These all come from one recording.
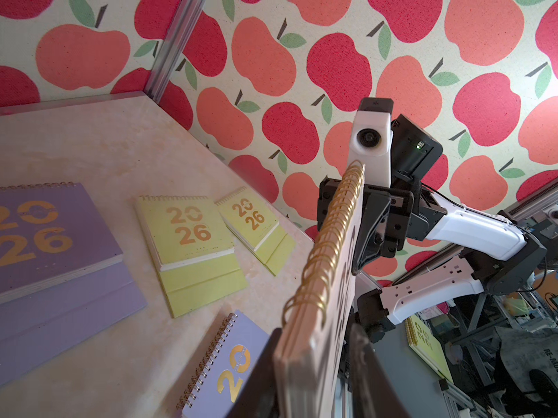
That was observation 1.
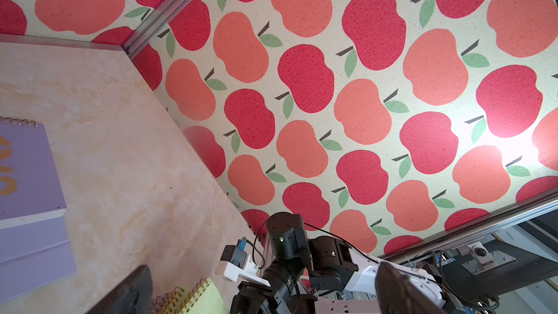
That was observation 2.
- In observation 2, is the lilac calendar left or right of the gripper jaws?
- Left.
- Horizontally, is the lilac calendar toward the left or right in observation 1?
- Left.
